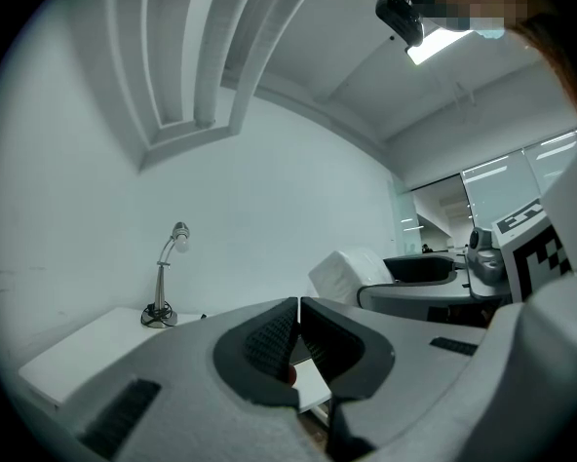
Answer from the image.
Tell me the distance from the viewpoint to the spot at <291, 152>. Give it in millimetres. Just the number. 1056
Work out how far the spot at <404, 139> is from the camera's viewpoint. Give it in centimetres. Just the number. 199.5
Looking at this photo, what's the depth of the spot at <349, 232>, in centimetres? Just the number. 117.9
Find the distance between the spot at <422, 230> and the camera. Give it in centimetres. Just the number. 343.3
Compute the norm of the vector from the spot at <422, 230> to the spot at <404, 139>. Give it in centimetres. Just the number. 290.1
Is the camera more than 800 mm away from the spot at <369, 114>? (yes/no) yes
